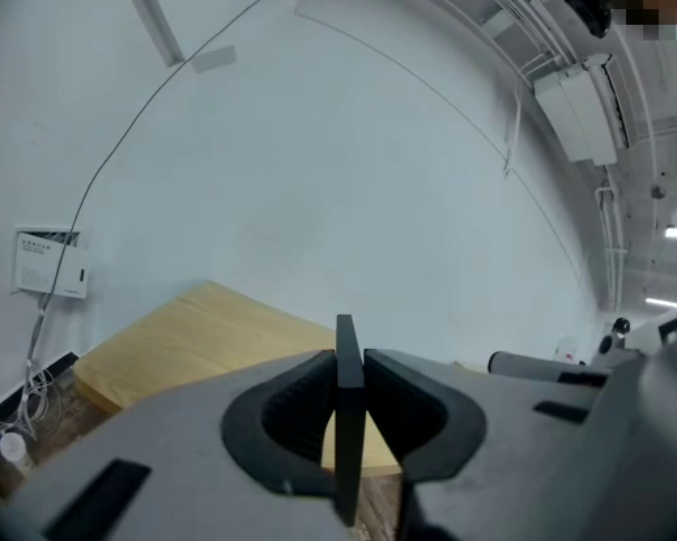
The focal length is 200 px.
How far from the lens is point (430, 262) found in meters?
0.916

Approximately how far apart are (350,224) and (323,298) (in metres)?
0.328

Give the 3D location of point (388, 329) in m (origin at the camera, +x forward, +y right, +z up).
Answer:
(0.916, 0.238, -0.288)

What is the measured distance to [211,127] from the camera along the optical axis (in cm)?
58.5

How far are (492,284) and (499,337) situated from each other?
1.603 ft

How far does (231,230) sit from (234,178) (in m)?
0.200

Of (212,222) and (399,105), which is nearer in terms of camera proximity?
(212,222)

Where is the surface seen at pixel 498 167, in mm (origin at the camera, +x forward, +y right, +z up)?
(965, 1058, 655)

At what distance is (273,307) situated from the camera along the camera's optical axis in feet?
2.508

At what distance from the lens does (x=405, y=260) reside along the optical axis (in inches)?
34.65

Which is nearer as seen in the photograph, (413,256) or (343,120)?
(343,120)

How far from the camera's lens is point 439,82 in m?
0.776

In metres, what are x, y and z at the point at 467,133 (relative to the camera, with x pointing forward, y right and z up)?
(0.869, 0.765, 0.796)

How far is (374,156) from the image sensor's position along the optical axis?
76.5 centimetres

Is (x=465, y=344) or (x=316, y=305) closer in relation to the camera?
(x=316, y=305)

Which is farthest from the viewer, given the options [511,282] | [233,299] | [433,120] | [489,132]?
[511,282]

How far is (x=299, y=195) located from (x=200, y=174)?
0.401 m

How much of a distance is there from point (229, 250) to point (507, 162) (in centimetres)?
174.3

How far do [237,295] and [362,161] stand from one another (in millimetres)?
739

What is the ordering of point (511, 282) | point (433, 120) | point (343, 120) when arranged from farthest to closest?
point (511, 282) > point (433, 120) > point (343, 120)

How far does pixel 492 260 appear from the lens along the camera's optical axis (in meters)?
1.042

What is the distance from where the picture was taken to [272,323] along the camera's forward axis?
0.635 meters

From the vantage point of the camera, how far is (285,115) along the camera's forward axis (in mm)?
648
